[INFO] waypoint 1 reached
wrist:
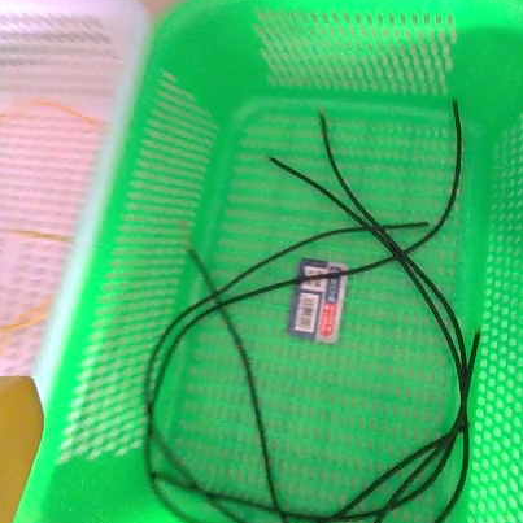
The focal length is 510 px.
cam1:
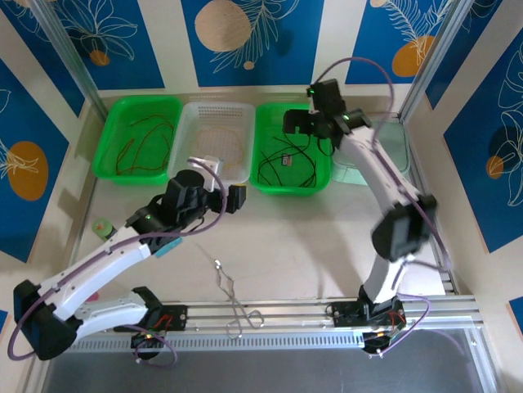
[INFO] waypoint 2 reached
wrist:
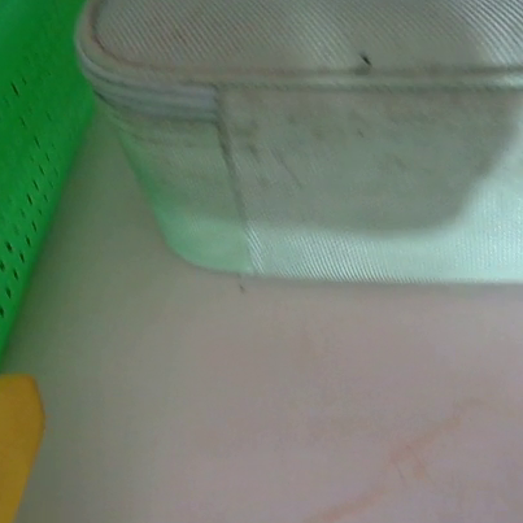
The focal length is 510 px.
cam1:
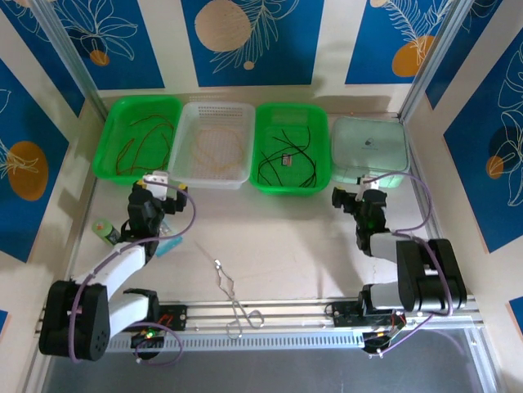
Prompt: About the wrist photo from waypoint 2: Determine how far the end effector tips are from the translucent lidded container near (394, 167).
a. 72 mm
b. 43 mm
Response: a.

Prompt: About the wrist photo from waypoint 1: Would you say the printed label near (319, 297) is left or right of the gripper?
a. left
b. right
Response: b.

